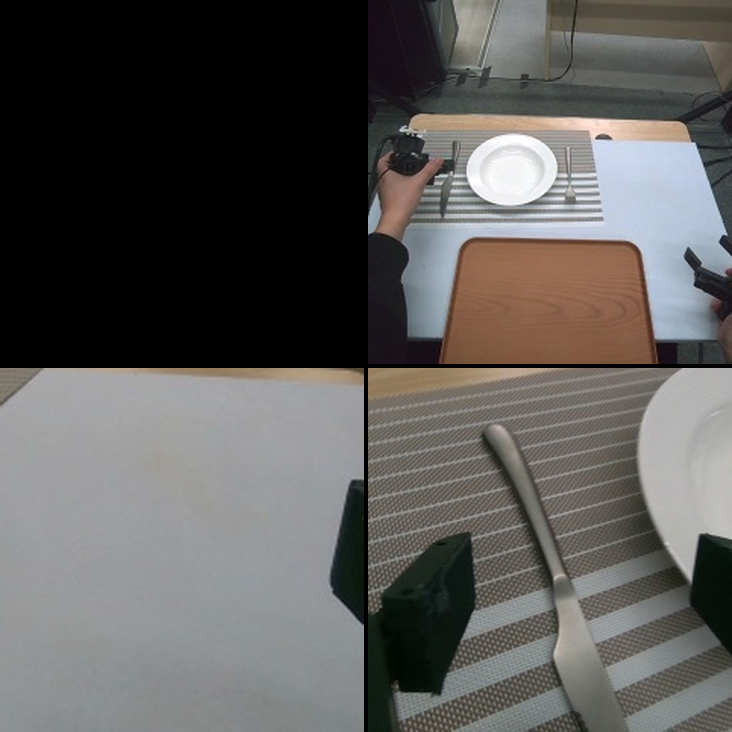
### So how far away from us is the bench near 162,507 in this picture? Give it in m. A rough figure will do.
0.26

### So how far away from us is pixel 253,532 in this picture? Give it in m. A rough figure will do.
0.25

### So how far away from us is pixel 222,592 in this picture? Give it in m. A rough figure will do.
0.21

